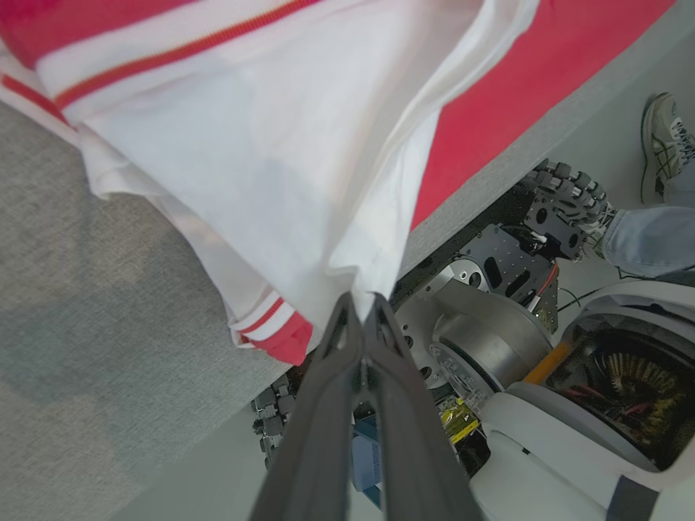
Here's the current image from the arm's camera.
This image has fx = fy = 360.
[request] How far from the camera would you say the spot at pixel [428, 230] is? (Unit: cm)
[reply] 22.6 cm.
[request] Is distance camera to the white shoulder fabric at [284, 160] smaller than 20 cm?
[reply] Yes.
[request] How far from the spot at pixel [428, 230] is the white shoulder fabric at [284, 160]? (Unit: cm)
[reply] 12.2 cm.
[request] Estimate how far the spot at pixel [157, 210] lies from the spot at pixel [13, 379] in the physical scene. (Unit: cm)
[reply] 8.7 cm.
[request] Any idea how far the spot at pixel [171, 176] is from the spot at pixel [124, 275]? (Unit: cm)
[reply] 5.2 cm.
